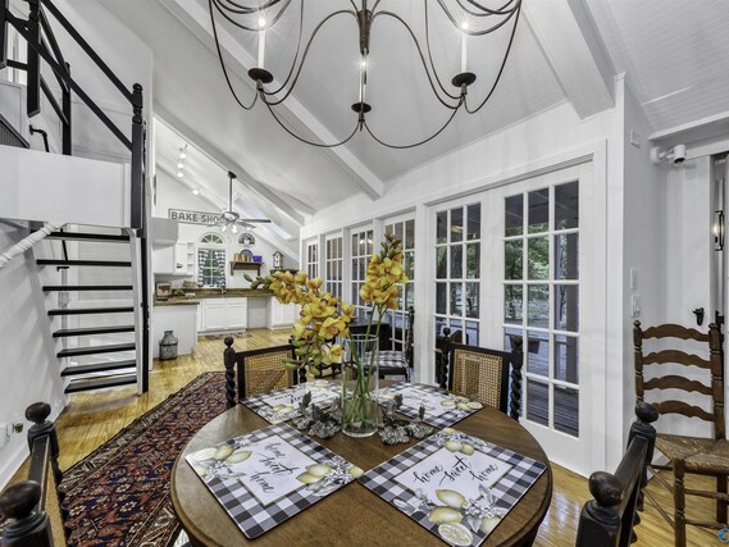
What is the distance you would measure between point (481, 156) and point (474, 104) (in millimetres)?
378

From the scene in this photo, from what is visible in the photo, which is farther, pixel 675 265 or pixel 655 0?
pixel 675 265

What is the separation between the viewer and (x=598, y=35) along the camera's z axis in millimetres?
1779

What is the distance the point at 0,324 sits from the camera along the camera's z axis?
189 cm

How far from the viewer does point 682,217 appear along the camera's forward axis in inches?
84.5

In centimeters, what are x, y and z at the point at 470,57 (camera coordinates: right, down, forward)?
(67, -136, 213)

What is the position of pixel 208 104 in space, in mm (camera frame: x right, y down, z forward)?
(-1824, -1967, 3880)

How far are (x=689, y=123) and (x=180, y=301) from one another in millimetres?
5716

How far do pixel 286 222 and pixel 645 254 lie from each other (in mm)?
5561

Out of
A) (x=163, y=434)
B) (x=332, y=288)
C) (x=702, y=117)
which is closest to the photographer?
(x=702, y=117)

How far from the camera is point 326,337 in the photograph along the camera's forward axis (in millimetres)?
1010

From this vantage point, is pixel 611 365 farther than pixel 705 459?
Yes

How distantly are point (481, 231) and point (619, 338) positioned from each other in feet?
3.73

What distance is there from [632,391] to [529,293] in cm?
76

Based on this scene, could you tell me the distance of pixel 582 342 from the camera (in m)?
2.02

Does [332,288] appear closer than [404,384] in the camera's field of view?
No

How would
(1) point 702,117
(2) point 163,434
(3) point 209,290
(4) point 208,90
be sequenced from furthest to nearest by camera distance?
(3) point 209,290 > (4) point 208,90 > (2) point 163,434 > (1) point 702,117

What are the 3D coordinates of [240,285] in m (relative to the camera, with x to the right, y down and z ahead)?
(-2.98, 0.28, 7.98)

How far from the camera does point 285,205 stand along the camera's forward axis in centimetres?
563

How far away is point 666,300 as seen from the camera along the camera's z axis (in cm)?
218

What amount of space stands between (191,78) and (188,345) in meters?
3.62

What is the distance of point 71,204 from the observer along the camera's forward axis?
6.68 feet

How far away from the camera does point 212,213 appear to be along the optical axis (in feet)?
25.2
